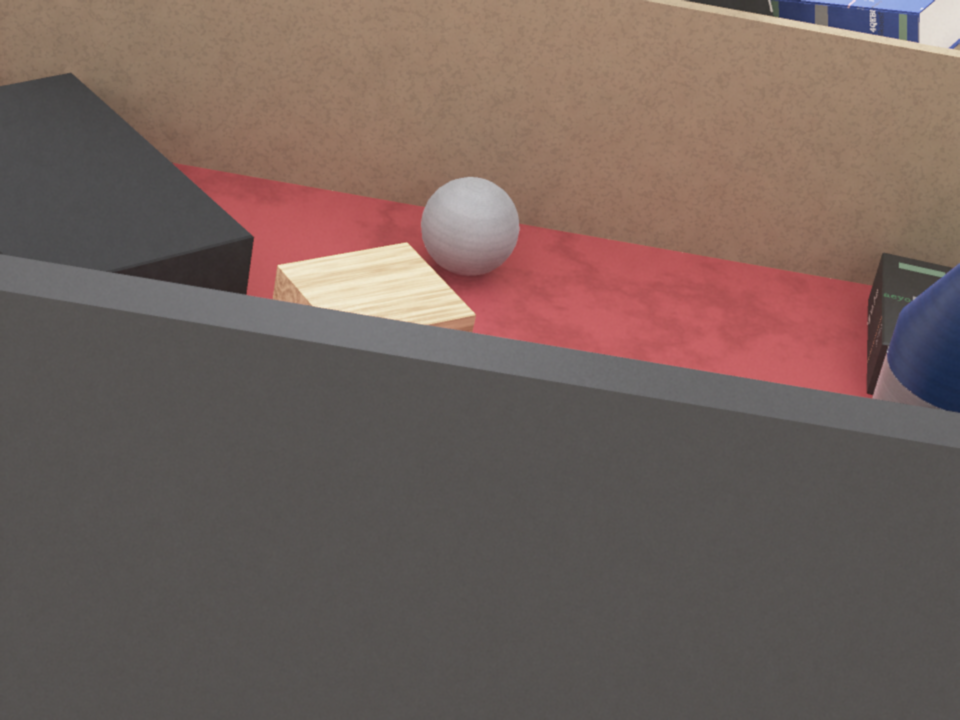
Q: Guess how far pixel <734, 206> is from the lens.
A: 109.2cm
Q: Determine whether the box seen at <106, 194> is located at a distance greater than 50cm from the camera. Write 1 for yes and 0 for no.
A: 1
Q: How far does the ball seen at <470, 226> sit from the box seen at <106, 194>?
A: 15.5cm
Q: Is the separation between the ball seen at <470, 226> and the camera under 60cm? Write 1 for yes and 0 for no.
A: 0
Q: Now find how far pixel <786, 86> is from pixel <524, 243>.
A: 13.6cm
